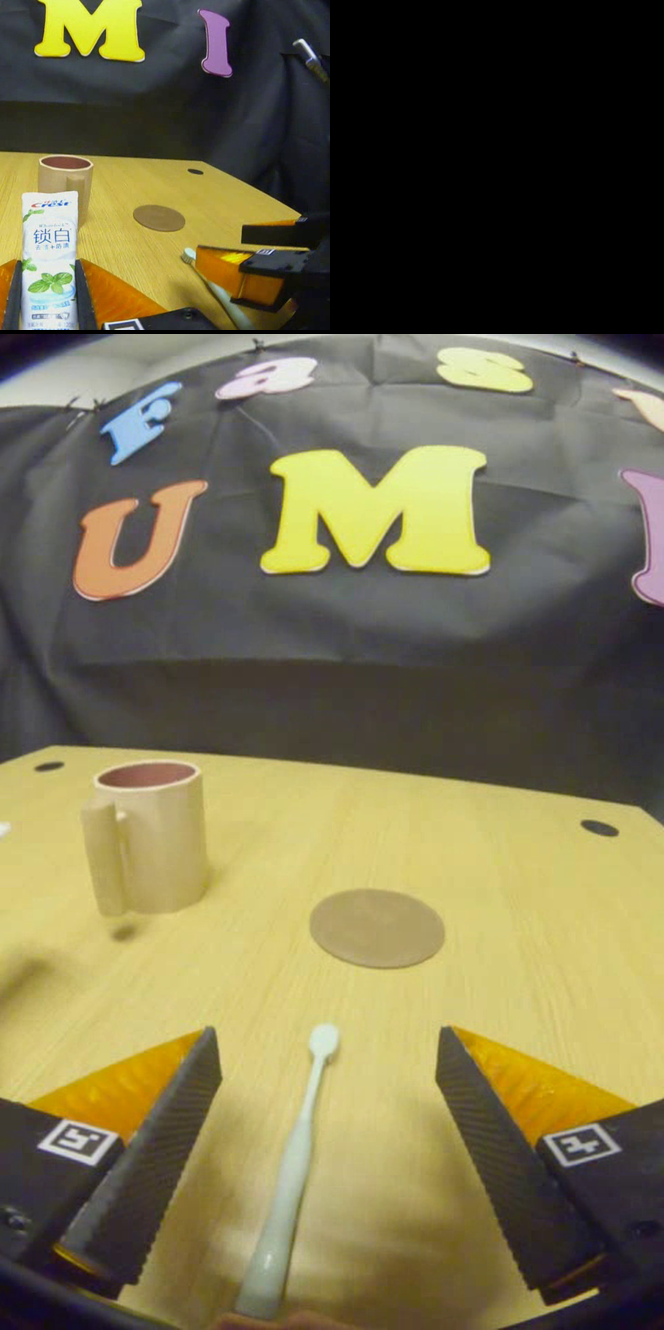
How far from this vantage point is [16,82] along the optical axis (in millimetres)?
531

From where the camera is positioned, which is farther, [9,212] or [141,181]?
[141,181]

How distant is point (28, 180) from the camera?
0.408 metres

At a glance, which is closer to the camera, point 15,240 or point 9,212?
point 15,240

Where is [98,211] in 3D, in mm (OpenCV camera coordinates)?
(-104, 86, 356)

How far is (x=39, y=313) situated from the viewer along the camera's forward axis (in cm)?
8.2

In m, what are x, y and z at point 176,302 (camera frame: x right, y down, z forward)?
(0.031, 0.156, 0.210)

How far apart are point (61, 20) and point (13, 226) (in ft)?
2.216

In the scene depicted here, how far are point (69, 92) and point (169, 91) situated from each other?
1.073 feet

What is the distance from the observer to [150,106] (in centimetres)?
74.5

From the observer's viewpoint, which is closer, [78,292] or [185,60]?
[78,292]

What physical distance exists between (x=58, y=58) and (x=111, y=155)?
382mm

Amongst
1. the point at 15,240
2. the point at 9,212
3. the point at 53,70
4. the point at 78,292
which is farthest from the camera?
the point at 53,70

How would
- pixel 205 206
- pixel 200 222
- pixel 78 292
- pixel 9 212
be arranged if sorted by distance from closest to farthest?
pixel 78 292 → pixel 9 212 → pixel 200 222 → pixel 205 206

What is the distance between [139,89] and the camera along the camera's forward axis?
70.2cm

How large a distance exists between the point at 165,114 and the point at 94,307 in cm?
74.2

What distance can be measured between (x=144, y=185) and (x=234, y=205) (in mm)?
221

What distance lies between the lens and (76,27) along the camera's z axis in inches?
22.20

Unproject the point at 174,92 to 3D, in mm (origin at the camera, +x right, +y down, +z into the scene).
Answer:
(49, -268, 763)

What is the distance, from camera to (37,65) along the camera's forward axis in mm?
547

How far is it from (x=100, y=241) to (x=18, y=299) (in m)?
0.208

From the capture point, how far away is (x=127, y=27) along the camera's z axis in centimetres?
63.5

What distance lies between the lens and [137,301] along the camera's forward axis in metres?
0.098
